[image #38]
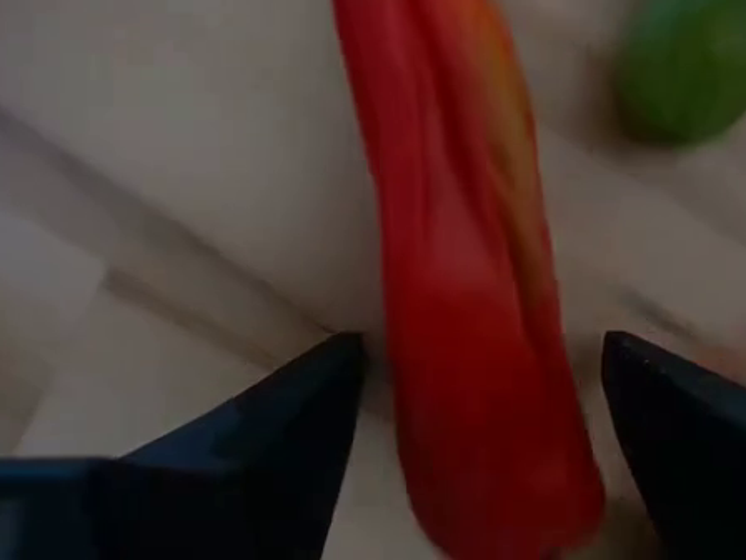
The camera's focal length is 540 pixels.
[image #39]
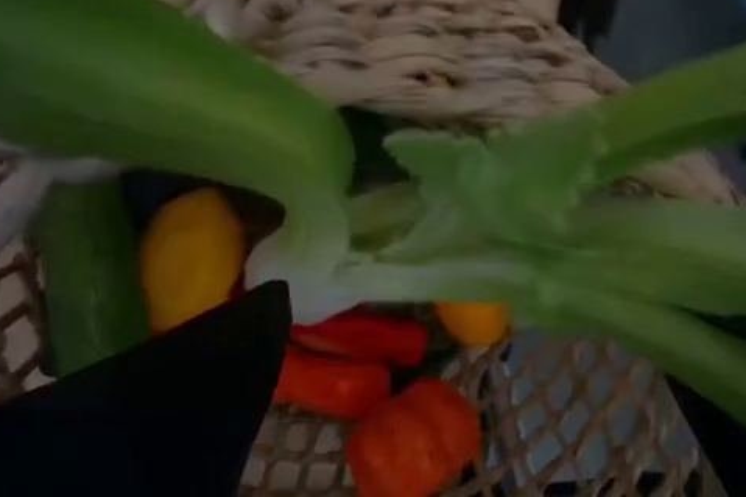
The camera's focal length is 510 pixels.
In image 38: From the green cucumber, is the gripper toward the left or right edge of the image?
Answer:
Left
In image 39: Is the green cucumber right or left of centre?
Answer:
Left
